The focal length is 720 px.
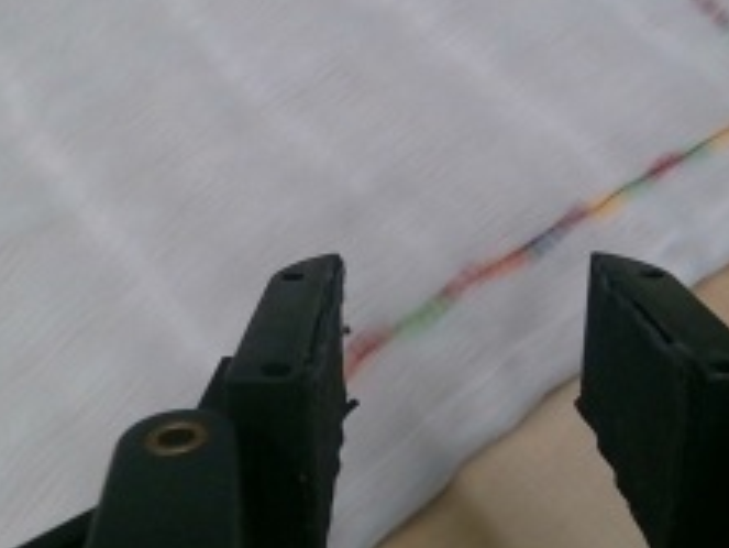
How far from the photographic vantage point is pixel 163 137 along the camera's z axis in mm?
177

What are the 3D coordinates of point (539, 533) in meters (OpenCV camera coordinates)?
(0.033, 0.049, 0.135)

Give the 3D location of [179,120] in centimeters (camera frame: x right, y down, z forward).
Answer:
(-4.5, -3.8, 17.9)

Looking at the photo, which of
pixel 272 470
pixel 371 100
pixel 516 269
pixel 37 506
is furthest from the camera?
pixel 371 100

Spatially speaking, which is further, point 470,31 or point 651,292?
point 470,31

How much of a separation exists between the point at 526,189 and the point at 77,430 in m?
0.111

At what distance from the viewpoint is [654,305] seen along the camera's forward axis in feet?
0.264

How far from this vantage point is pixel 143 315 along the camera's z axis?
0.507 ft

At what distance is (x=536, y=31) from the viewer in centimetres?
19.6

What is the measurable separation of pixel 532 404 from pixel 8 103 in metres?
0.145

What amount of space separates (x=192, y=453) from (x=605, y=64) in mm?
167

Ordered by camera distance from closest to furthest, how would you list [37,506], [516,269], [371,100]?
1. [37,506]
2. [516,269]
3. [371,100]

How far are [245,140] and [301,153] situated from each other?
0.047 feet

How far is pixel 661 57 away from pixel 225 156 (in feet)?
0.396

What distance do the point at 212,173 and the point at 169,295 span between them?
0.033m

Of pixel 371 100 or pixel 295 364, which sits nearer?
pixel 295 364

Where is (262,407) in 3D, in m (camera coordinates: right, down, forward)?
(-0.010, 0.013, 0.072)

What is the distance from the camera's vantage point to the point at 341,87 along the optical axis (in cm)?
18.5

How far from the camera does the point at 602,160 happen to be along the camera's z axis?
0.176 meters

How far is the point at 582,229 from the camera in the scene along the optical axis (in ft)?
0.546

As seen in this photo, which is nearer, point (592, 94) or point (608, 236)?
point (608, 236)

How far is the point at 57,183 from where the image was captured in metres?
0.170

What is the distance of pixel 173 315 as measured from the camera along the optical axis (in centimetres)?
15.5
